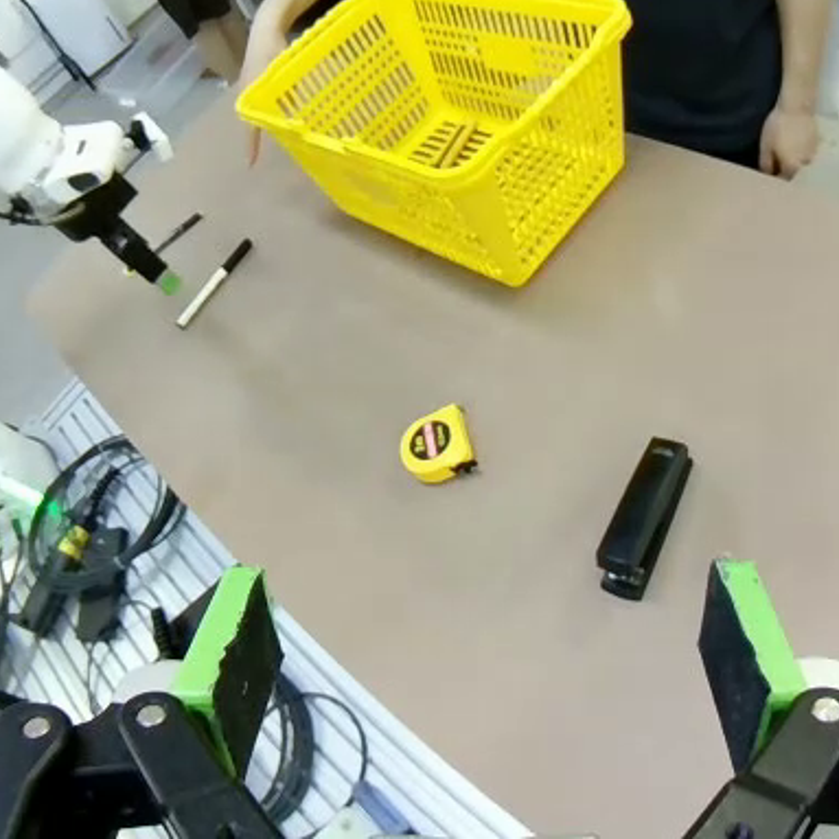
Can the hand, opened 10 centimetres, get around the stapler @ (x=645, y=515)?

yes

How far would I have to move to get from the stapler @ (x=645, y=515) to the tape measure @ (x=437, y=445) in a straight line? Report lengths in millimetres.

~193 millimetres

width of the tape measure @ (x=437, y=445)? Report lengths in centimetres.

~6.3 centimetres

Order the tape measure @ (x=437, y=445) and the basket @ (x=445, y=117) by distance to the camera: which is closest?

the tape measure

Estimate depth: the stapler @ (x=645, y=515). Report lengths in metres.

~0.549 metres

